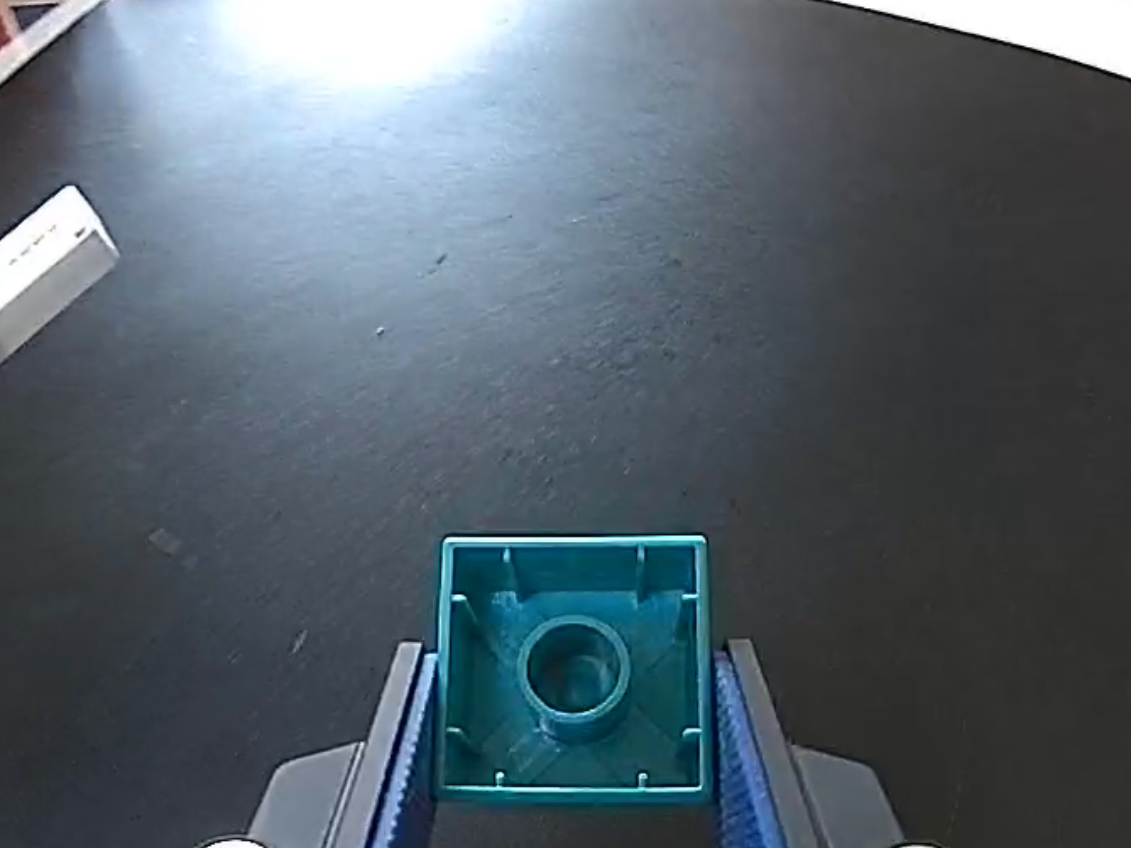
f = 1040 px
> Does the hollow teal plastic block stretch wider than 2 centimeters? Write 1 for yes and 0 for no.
1
